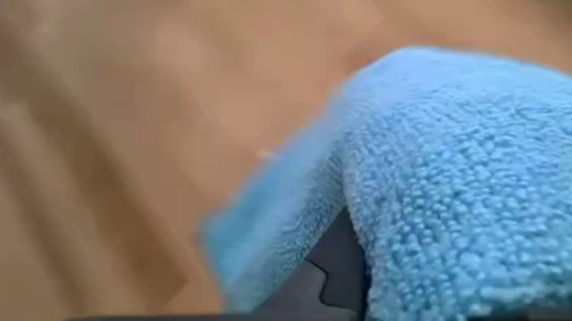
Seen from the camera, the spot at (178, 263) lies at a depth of thirty-one centimetres.
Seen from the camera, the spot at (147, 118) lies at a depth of thirty-five centimetres.
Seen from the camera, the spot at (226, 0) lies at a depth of thirty-four centimetres.
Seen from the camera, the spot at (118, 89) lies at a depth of thirty-six centimetres.
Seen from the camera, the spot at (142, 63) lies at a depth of thirty-six centimetres.
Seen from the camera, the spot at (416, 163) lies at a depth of eight centimetres.
